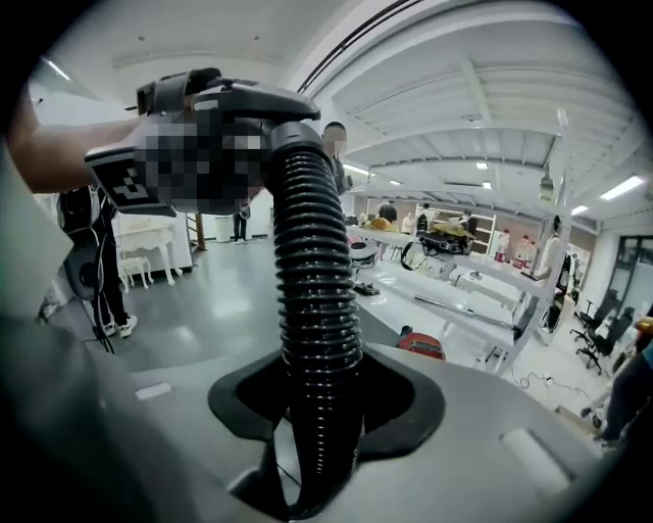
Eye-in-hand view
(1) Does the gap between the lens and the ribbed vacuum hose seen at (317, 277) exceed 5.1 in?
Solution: No
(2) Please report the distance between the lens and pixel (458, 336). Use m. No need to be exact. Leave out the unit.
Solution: 1.22
